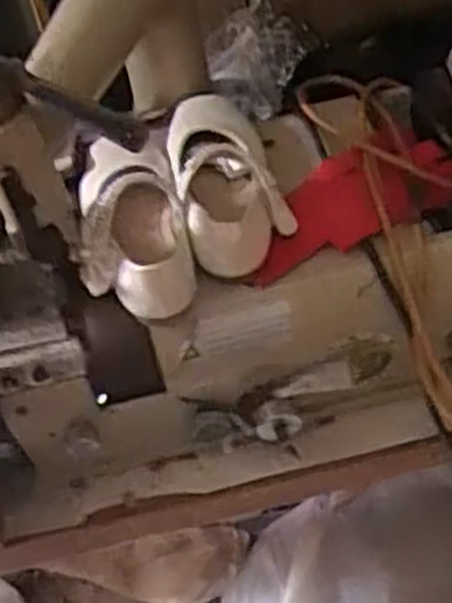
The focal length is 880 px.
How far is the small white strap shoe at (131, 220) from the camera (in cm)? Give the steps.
Opposite edges: (148, 141), (153, 323)
True size across the line of sight ≈ 14.0 cm
Size in the image = √((153 - 148)² + (323 - 141)²) = 182 px
Depth = focal length · true size / size in the image = 880 · 14.0 / 182 = 67.7 cm
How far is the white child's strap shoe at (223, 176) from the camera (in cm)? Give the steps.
Opposite edges: (193, 95), (253, 277)
True size across the line of sight ≈ 15.2 cm
Size in the image = √((253 - 193)² + (277 - 95)²) = 192 px
Depth = focal length · true size / size in the image = 880 · 15.2 / 192 = 69.7 cm
